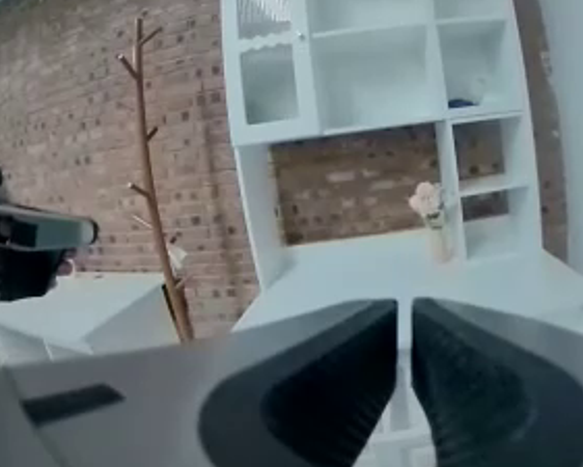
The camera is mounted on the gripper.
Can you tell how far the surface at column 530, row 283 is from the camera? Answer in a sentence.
It's roughly 728 millimetres from the lens.
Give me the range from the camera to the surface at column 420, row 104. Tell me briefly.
Somewhere near 1037 millimetres.
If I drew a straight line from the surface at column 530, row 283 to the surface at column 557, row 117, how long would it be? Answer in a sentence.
It comes to 826 millimetres.
